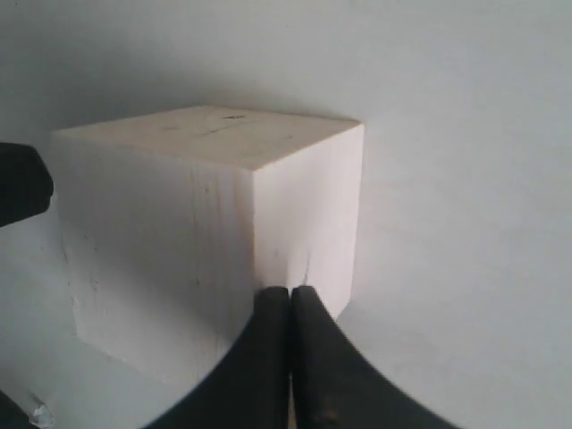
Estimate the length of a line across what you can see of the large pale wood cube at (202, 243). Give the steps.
Actual size: about 10.8 cm
Opposite edges: (69, 265), (356, 219)
Apparent size = sqrt((356 - 69)^2 + (265 - 219)^2) = 291 px
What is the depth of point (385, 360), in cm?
19.7
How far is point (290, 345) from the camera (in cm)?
10.0
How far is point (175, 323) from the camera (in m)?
0.133
